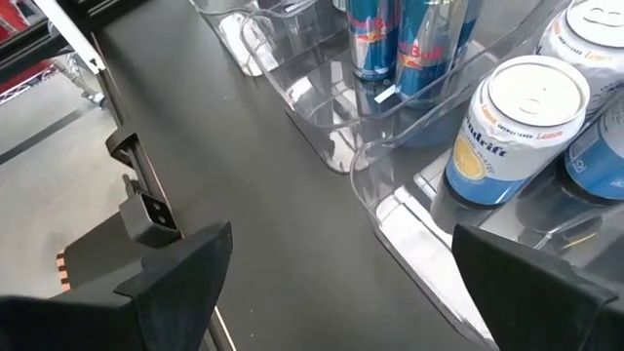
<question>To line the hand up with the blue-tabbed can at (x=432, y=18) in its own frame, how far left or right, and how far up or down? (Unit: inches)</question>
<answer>The alignment correction needed for the blue-tabbed can at (x=432, y=18) in the tool frame is 3.3 inches right and 3.4 inches up.</answer>
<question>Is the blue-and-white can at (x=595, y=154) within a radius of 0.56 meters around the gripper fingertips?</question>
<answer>Yep.</answer>
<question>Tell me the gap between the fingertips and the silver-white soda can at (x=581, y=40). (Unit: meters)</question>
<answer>The straight-line distance between the gripper tips and the silver-white soda can at (x=581, y=40) is 0.221 meters.</answer>
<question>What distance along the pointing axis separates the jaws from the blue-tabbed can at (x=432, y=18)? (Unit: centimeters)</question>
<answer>The fingertips would draw even with the blue-tabbed can at (x=432, y=18) after a forward move of 18.0 centimeters.</answer>
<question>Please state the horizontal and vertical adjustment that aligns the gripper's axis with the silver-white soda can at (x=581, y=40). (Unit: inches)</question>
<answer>The sideways and vertical offset from the gripper's axis to the silver-white soda can at (x=581, y=40) is 6.5 inches right and 2.6 inches up.</answer>
